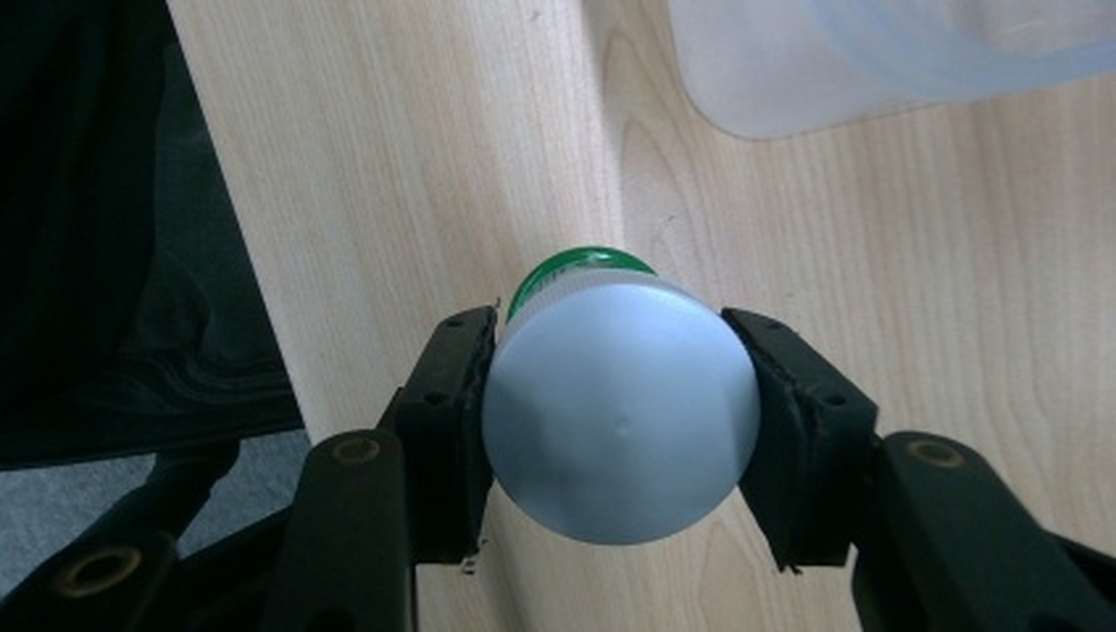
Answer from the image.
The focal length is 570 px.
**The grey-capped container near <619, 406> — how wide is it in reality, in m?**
0.040 m

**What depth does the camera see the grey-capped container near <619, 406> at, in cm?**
8.1 cm

